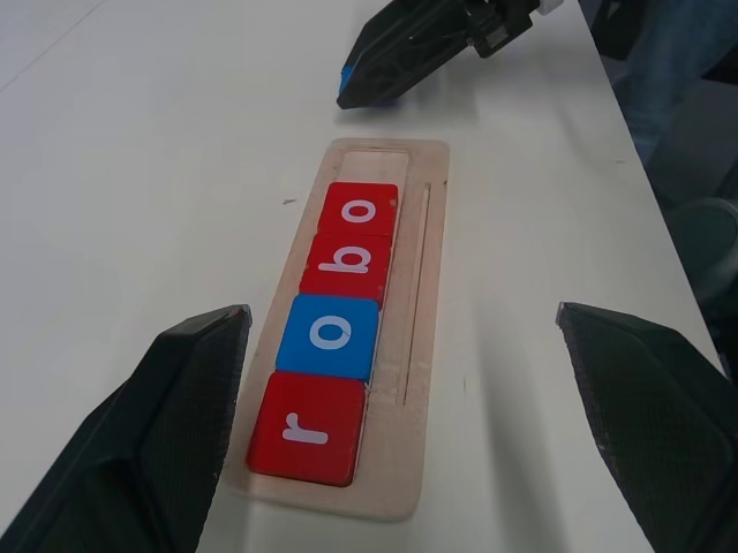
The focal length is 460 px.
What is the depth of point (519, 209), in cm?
18.2
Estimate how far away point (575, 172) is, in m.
0.195
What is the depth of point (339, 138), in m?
0.213
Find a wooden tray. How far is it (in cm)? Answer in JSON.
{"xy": [385, 489], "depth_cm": 11.2}
